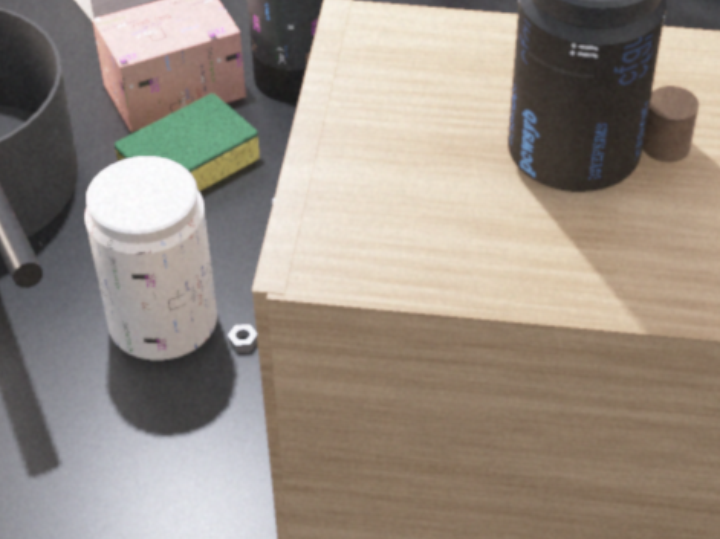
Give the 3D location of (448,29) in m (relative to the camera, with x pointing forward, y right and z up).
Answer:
(0.834, 0.048, 0.130)

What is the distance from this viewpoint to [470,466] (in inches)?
30.65

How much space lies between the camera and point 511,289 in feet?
2.314

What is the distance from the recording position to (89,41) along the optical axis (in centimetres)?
149.6

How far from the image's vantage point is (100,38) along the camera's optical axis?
1395 millimetres

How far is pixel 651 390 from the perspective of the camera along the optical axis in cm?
71.4

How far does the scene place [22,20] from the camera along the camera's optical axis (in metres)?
1.339

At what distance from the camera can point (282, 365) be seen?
73.8 centimetres

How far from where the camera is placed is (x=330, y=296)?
2.308 ft

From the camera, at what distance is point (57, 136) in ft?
4.248
